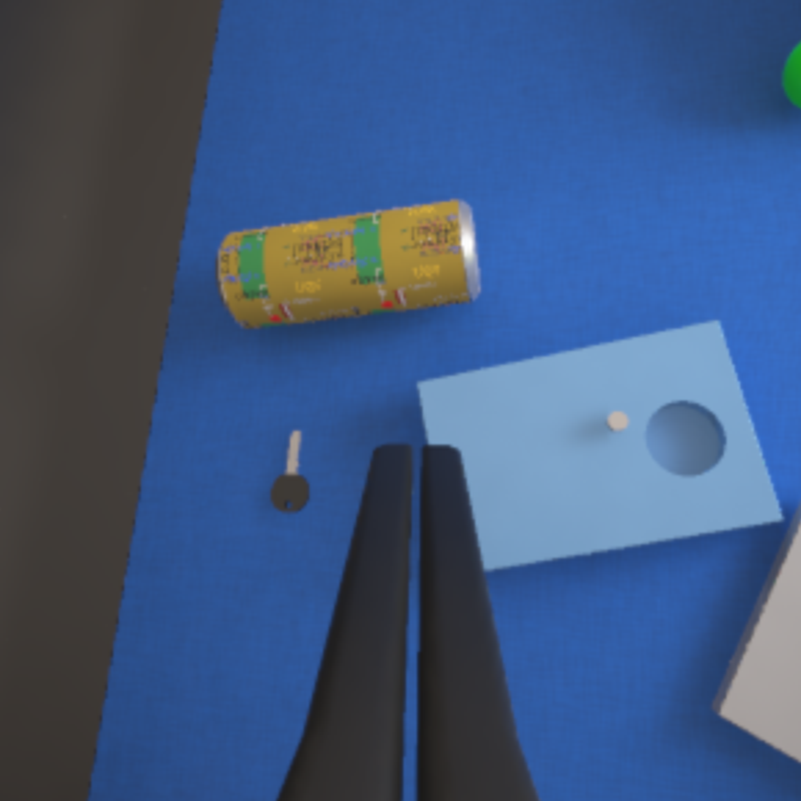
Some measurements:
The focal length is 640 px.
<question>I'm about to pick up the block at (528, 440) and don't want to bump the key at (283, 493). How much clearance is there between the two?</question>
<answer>7 cm</answer>
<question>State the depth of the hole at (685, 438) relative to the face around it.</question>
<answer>1 cm</answer>
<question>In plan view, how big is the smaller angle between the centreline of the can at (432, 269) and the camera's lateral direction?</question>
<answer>3°</answer>
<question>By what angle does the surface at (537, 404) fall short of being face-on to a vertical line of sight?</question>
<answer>0°</answer>
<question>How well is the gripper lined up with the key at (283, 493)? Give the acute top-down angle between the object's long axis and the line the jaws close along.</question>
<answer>87°</answer>
